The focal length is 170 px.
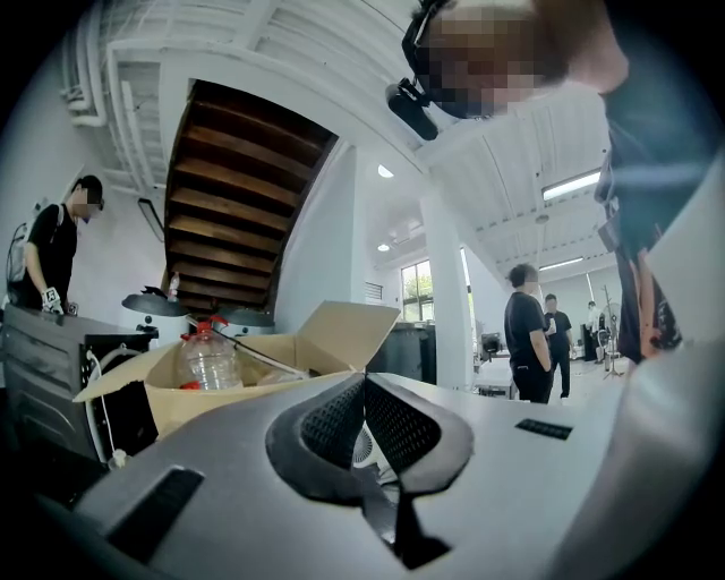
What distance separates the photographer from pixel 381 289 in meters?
6.199

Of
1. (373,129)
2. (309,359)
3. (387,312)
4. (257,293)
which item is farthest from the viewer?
(257,293)

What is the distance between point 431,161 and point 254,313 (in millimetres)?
2055

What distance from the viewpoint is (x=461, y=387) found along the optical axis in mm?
1151

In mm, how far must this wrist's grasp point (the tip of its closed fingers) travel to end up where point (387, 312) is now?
512

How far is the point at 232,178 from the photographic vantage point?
3.634ft

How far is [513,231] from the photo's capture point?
2.259 meters

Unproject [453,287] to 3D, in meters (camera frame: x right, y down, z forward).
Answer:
(0.751, -0.014, 1.328)

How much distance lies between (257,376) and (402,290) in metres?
5.743

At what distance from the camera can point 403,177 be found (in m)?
1.459

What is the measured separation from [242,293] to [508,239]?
4811mm

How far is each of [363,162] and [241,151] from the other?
991 millimetres

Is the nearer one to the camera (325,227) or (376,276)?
(325,227)

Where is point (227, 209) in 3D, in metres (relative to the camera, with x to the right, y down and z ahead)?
(-1.254, -0.737, 1.244)

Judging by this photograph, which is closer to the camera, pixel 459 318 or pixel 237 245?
pixel 459 318

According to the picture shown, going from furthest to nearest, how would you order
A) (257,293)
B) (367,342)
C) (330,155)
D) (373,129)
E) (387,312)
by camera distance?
(257,293) → (330,155) → (373,129) → (387,312) → (367,342)

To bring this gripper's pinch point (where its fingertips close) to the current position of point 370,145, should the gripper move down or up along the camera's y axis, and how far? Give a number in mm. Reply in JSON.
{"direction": "up", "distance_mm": 1218}

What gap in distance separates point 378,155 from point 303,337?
150.8 centimetres

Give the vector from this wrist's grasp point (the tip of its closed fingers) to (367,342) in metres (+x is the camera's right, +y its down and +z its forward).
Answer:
(0.006, 0.124, 0.439)

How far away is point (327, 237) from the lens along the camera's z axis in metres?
1.180

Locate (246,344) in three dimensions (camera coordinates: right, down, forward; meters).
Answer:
(-0.563, 0.270, 0.708)

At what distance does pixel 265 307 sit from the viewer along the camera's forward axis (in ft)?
7.002

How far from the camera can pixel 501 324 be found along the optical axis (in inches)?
192.79

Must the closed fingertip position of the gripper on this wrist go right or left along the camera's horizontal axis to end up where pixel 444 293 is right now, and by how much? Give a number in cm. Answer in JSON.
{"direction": "right", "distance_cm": 68.7}

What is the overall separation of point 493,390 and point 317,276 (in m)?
2.191

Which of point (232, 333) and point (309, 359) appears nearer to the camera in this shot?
point (309, 359)

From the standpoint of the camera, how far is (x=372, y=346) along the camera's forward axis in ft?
1.722
